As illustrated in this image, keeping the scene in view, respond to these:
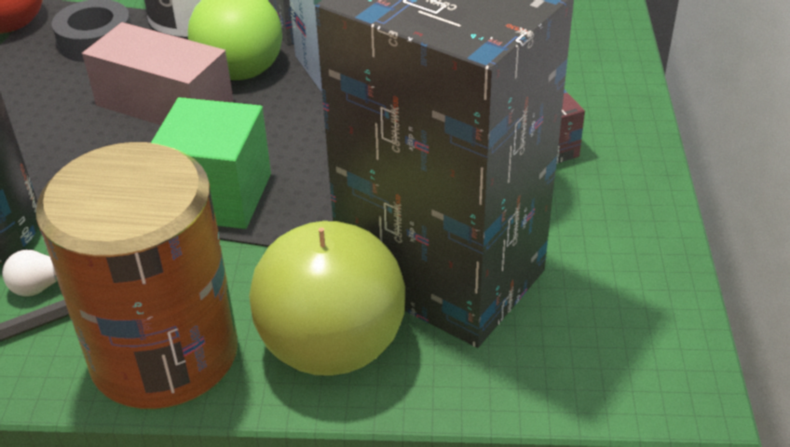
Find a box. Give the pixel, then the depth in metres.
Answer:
(447, 143), 0.443 metres

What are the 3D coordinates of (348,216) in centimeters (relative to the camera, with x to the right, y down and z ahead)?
(-2.3, -0.4, 51.7)

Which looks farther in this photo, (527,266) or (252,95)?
(252,95)

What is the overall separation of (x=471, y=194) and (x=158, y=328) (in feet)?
0.49

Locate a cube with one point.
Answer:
(223, 152)

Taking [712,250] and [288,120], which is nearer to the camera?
[288,120]

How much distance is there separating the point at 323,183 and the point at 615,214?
0.17m

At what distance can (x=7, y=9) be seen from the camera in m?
0.71

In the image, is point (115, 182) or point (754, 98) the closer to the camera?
point (115, 182)

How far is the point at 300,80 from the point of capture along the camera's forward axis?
2.272 ft

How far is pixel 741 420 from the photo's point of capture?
0.48 metres

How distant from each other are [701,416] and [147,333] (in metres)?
0.26

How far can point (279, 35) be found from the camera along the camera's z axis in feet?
2.23

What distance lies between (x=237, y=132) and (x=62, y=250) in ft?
0.53

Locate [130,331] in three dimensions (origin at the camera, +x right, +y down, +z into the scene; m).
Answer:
(-0.116, 0.047, 0.449)

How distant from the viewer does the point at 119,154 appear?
461 millimetres

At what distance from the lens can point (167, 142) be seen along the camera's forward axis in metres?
0.56

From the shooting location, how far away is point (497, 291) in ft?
1.66

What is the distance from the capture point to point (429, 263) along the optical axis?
49.9cm
